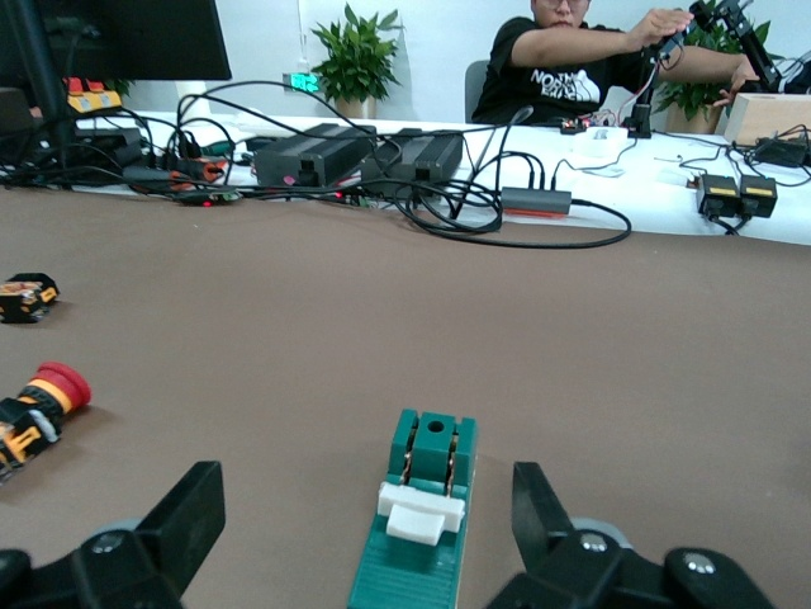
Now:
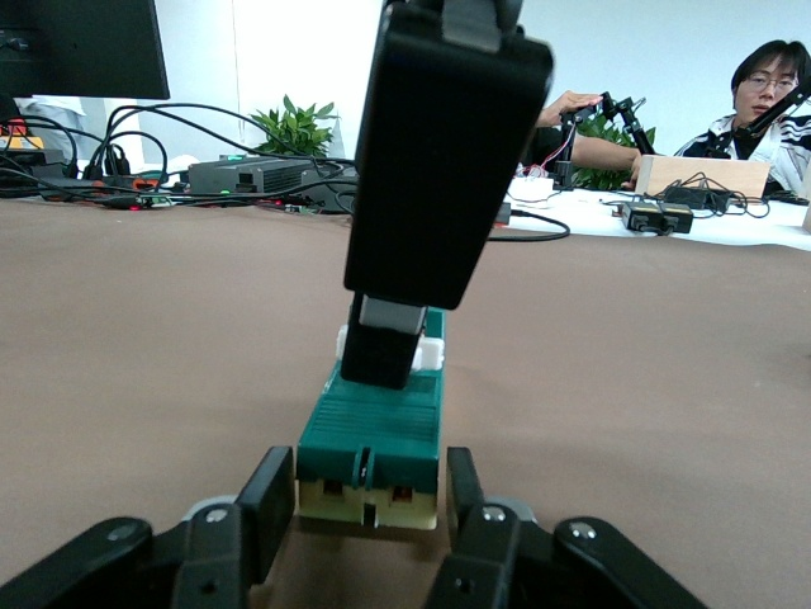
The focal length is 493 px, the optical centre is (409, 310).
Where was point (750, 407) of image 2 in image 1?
[755, 526]
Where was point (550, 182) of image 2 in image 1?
[625, 132]
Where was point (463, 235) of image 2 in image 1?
moved
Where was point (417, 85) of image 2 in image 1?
moved
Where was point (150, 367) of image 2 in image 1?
[234, 451]
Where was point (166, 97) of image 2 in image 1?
[228, 77]
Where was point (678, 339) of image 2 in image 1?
[708, 418]
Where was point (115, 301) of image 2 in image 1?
[201, 356]
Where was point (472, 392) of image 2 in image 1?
[497, 493]
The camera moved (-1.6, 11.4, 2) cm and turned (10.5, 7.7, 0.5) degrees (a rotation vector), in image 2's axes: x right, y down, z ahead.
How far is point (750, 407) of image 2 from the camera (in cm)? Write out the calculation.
In image 1: (755, 526)
Lens distortion: small
Without the rotation = (755, 526) rotated by (-10.5, -7.7, -0.5) degrees = (694, 617)
Parallax in y = 617 − 407 = 210 px
Pixels from centre = 617 − 310 = 307 px
Depth = (focal length × move down − pixels from centre × move ahead) ÷ parallax = (493 × 11.4 − 307 × 2) ÷ 210 = (5620.2 − 614) ÷ 210 = 5006.2 ÷ 210 = 23.8 cm
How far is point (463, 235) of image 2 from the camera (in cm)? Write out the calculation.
In image 1: it moved, so can't triangulate
Depth by eye ≈ 12.5 cm
